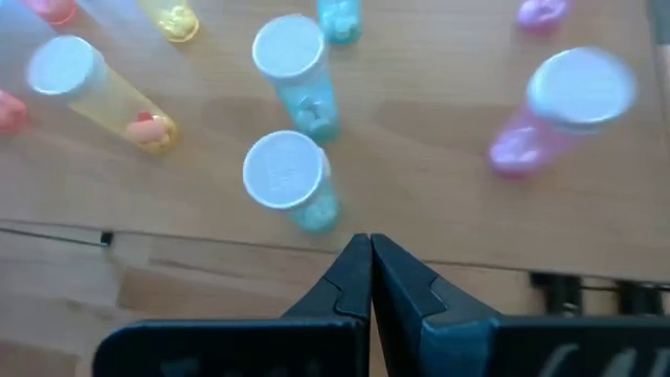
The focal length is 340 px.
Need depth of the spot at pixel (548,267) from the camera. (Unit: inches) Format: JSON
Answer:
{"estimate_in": 5.8}
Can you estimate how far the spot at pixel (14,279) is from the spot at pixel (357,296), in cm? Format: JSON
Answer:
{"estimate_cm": 42.7}
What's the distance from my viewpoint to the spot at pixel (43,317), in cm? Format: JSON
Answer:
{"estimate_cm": 31.8}
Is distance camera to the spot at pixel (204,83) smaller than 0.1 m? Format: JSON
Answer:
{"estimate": false}
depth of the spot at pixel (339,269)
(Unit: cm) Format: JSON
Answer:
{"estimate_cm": 7.8}
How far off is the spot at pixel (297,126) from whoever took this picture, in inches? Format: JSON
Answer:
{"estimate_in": 6.6}
